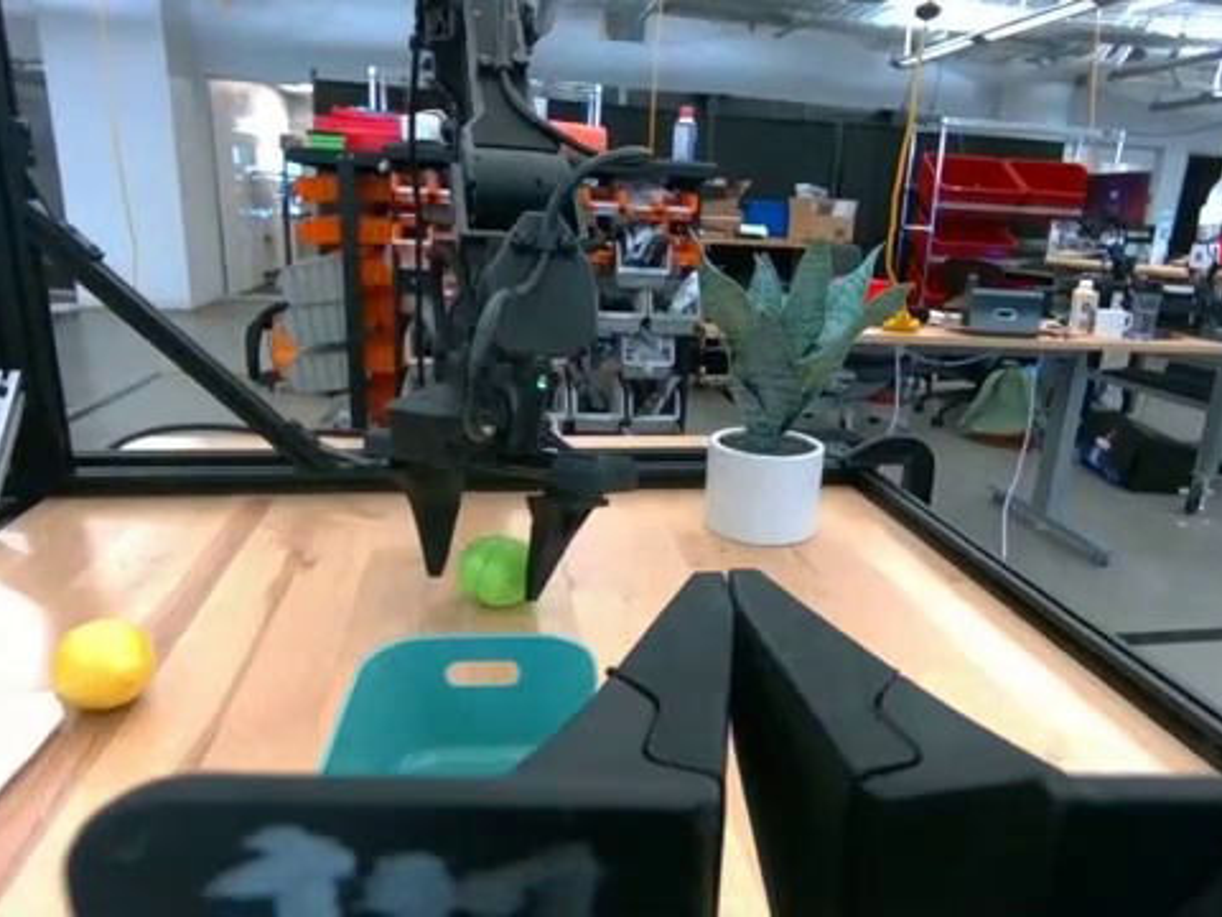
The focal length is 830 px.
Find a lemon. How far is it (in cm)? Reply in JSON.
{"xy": [105, 661], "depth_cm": 39.5}
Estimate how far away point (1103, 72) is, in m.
4.515
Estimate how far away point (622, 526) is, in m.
0.670
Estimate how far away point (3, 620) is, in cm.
47.3
